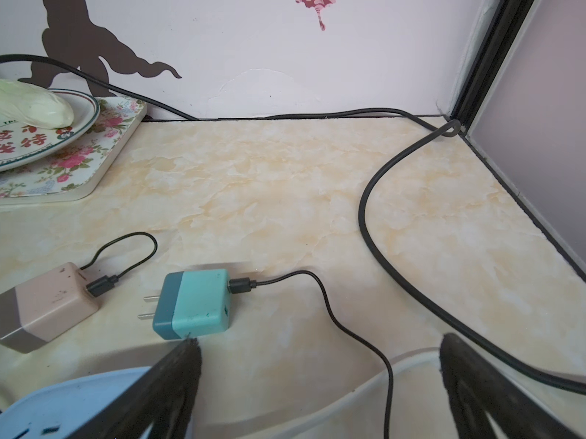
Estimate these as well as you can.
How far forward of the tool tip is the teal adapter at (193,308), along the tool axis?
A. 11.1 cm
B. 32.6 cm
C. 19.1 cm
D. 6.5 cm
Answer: D. 6.5 cm
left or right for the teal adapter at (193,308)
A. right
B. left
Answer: B. left
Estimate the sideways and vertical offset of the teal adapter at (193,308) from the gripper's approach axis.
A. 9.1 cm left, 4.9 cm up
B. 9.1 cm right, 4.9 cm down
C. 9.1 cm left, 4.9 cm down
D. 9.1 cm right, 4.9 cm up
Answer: C. 9.1 cm left, 4.9 cm down
